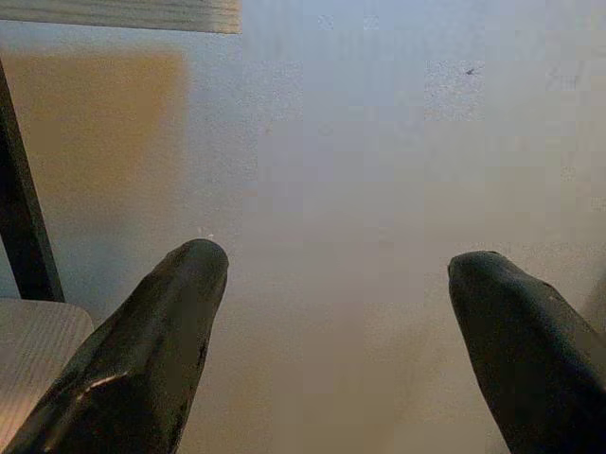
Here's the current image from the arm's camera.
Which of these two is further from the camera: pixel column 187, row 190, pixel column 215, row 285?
pixel column 187, row 190
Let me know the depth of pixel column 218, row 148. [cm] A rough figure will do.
32
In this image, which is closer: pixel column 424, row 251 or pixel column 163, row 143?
pixel column 163, row 143
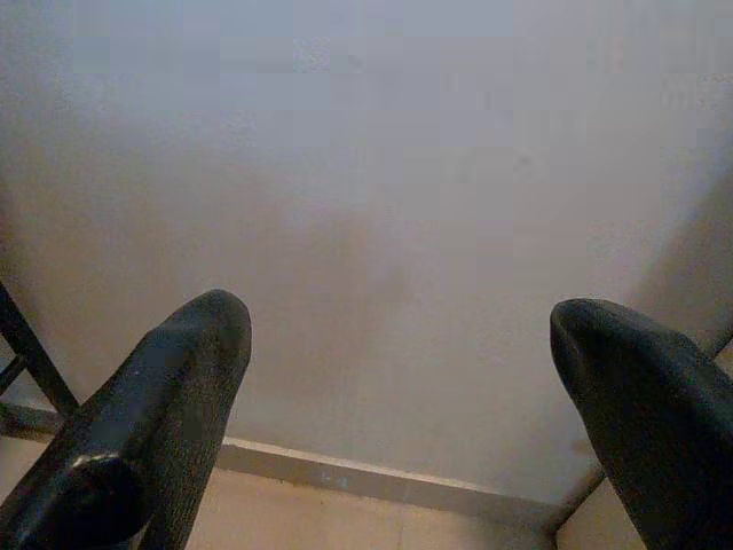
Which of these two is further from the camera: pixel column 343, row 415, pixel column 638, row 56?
pixel column 343, row 415
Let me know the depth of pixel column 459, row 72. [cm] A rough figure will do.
34
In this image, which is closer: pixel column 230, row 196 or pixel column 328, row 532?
pixel column 230, row 196
